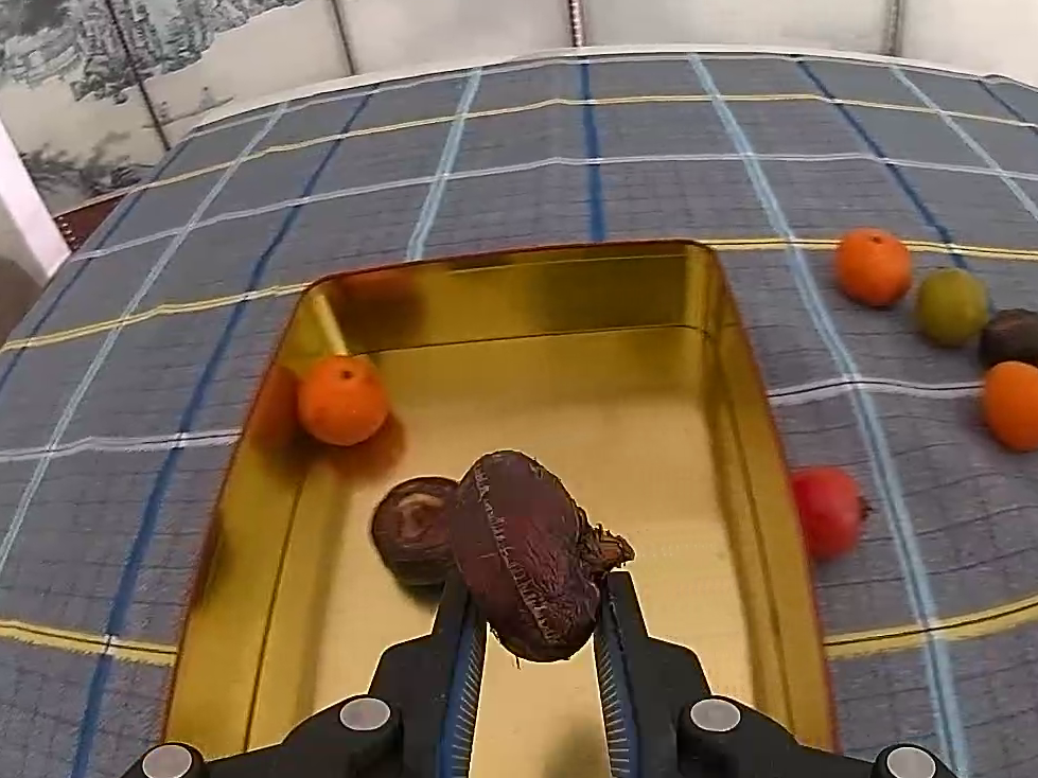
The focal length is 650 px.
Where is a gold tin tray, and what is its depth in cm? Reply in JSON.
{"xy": [605, 359], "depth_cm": 27.8}
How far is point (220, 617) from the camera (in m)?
0.185
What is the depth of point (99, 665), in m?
0.208
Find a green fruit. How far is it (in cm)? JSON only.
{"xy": [953, 302], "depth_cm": 24.3}
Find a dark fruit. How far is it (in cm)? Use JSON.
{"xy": [529, 555], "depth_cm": 10.1}
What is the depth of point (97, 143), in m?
1.178
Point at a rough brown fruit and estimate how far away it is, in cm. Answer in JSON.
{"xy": [411, 517], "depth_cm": 20.7}
